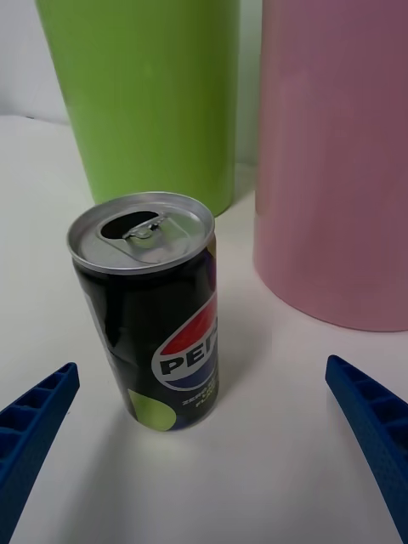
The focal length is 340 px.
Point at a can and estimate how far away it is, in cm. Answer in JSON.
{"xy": [149, 280], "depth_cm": 10.5}
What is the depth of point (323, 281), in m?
0.197
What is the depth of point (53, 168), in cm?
44.1
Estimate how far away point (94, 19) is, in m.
0.207
